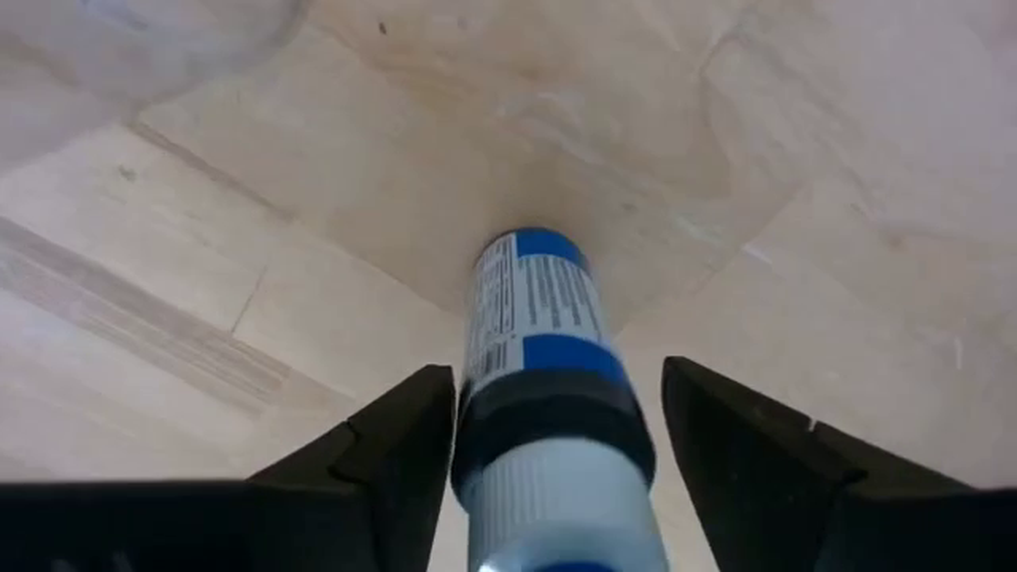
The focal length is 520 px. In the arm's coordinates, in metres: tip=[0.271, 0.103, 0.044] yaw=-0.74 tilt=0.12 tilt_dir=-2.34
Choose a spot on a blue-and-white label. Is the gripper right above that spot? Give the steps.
Blue-and-white label: at (541, 343)
Where the gripper would land: (546, 274)
Error right in the image ~ -0.005 m
Error up in the image ~ 0.017 m, after correcting for the viewing angle (in raw pixels, the point is below the landing spot)
Image right, in the arm's axes = (cos(yaw), sin(yaw)) = (cos(-0.74), sin(-0.74)) = (0.738, -0.674)
Image up, in the arm's axes = (-sin(yaw), cos(yaw)) = (0.674, 0.738)
Move = error right * image right + error up * image up = -0.005 * (0.738, -0.674) + 0.017 * (0.674, 0.738) = (0.008, 0.016) m
New position = tip + move = (0.271, 0.103) + (0.008, 0.016) = (0.279, 0.119) m
Distance to move = sqrt(0.008**2 + 0.016**2) = 0.018 m
Lined up (within 0.02 m)? 0.018 < 0.02, so yes
